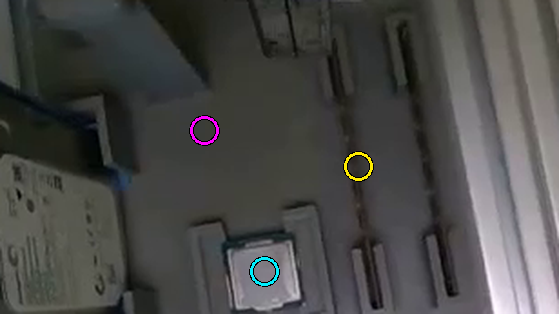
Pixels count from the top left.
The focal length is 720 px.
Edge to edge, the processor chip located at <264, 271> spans 3.3 centimetres.
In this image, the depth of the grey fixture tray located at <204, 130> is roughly 36.6 centimetres.
